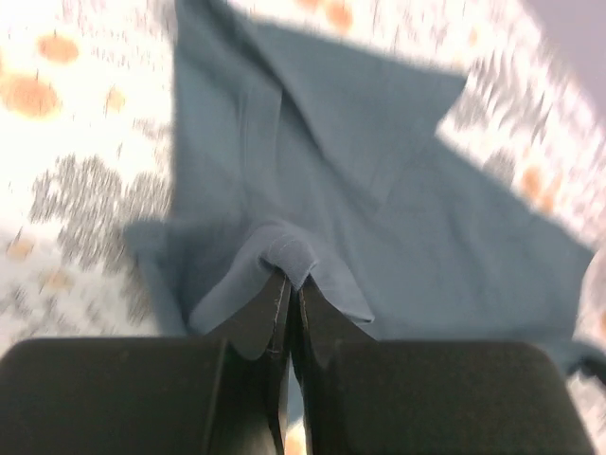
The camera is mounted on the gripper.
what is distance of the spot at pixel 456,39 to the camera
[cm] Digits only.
41.2
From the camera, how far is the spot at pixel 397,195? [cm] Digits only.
36.5
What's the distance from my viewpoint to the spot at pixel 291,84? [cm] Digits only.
30.6
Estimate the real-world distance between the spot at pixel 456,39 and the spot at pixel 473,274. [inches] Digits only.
10.4
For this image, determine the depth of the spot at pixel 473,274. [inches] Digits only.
16.1
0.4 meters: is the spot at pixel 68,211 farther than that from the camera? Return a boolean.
False
